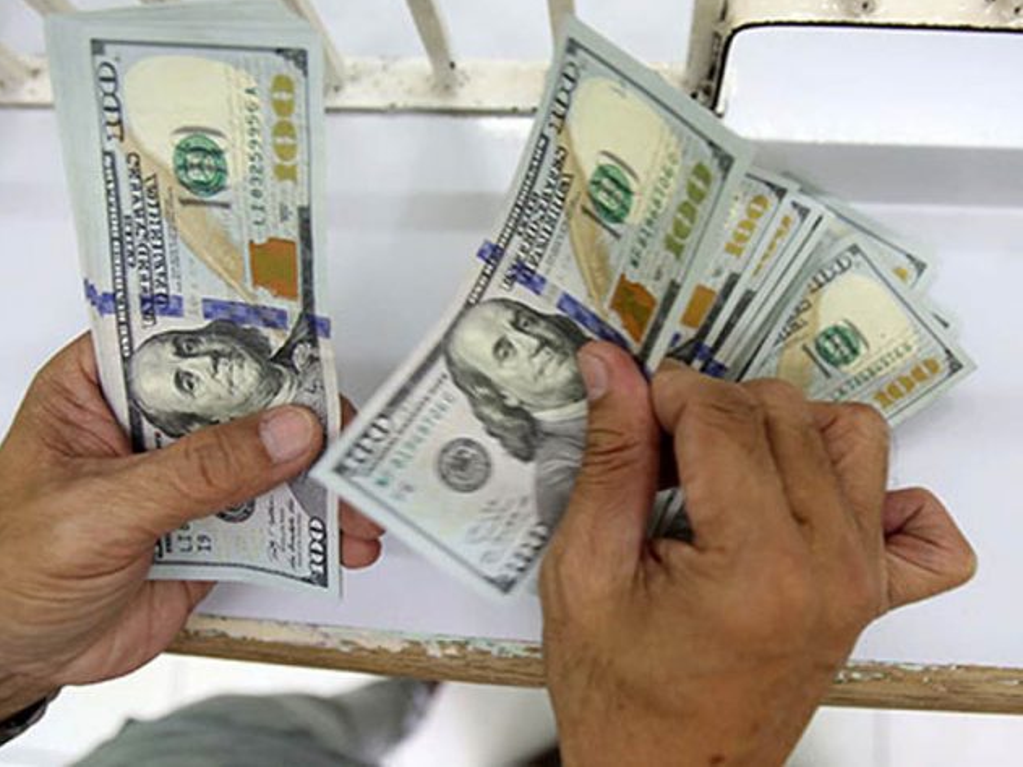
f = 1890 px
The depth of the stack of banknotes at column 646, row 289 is 509mm.
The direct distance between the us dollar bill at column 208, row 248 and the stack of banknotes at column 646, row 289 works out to 120mm.
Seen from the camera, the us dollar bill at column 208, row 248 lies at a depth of 515mm.
